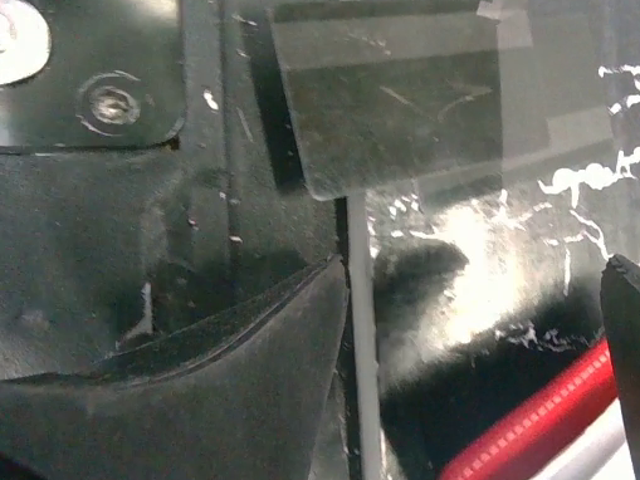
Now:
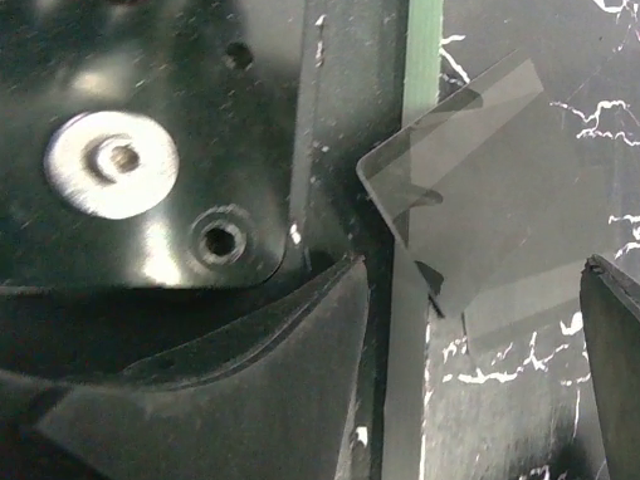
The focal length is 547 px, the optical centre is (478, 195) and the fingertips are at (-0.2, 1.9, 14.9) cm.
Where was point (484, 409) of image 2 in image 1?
[445, 265]
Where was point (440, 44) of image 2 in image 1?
out of view
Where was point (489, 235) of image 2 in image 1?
[430, 99]
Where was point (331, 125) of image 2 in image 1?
out of view
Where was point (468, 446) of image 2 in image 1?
[428, 300]
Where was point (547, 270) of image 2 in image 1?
[514, 129]
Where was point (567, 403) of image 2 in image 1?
[554, 263]
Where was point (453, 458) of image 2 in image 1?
[411, 309]
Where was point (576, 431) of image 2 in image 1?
[567, 290]
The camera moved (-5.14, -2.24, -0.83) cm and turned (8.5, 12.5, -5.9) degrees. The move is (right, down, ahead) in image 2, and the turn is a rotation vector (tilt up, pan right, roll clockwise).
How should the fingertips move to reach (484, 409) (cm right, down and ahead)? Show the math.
Same point in image 1: (445, 265)
Lens distortion: small
Corrected for the turn = (445, 265) rotated by (-8.5, -12.5, 5.9) degrees = (307, 344)
Parallax in x = 307 - 484 = -177 px
Pixels from centre = 307 - 478 = -171 px
Depth = (focal length * move right - pixels from centre * move ahead) / parallax = (547 * (-5.14) - (-171) * (-0.83)) / (-177) = (-2811.58 - 141.93) / (-177) = -2953.51 / (-177) = 16.7 cm
Right of the camera = (x - centre x) * depth / focal length = (484 - 478) * 16.7 / 547 = 0.2 cm
Down from the camera = (y - centre y) * depth / focal length = (409 - 195) * 16.7 / 547 = 6.5 cm
Offset = (right, down, depth) - fingertips = (0.2, 6.5, 16.7) - (-0.2, 1.9, 14.9) = (0.4, 4.6, 1.8) cm
Between the fingers? no
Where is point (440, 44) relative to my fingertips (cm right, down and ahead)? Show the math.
Same point in image 1: out of view, so can't triangulate
Estimated depth: about 16.7 cm
Right of the camera = (x - centre x) * depth / focal length = (440 - 478) * 16.7 / 547 = -1.2 cm
Down from the camera = (y - centre y) * depth / focal length = (44 - 195) * 16.7 / 547 = -4.6 cm
Offset = (right, down, depth) - fingertips = (-1.2, -4.6, 16.7) - (-0.2, 1.9, 14.9) = (-1.0, -6.5, 1.8) cm
Between the fingers? no
